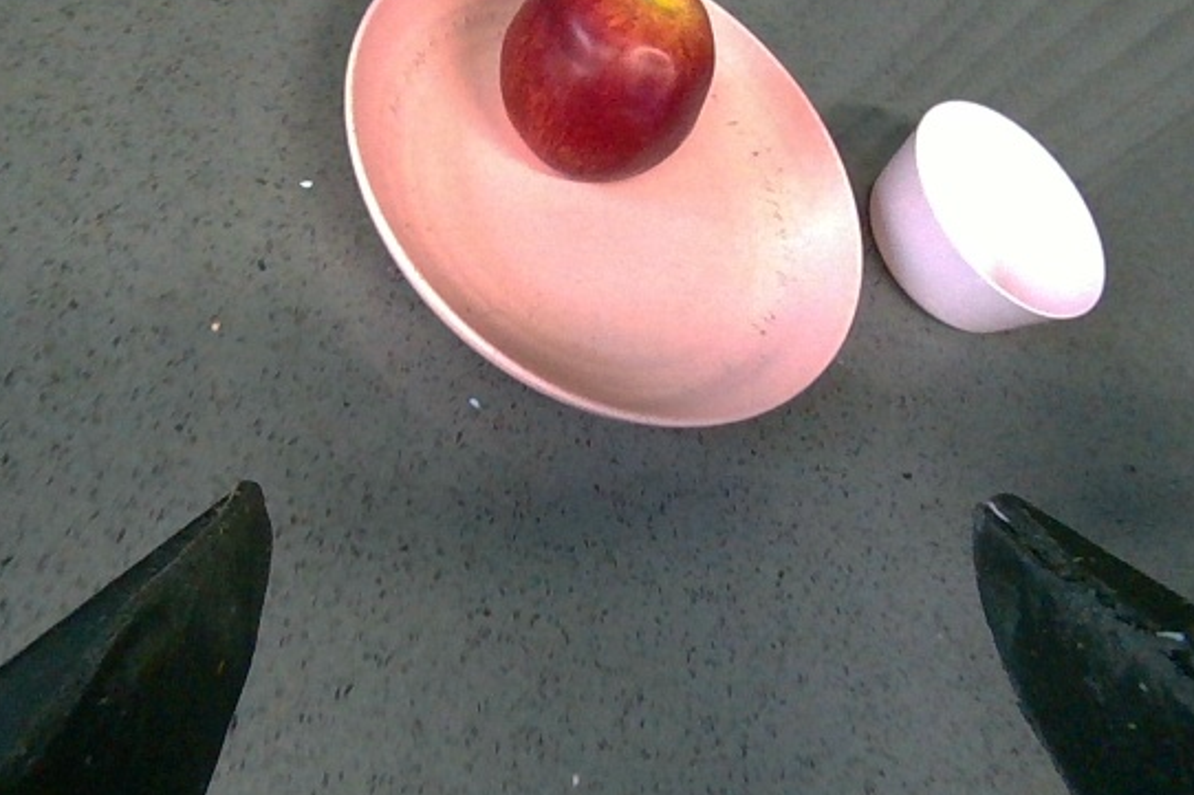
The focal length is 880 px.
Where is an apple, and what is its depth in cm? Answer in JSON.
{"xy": [609, 64], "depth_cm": 30.5}
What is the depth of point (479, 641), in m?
0.259
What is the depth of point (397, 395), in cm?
28.3
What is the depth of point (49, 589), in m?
0.220
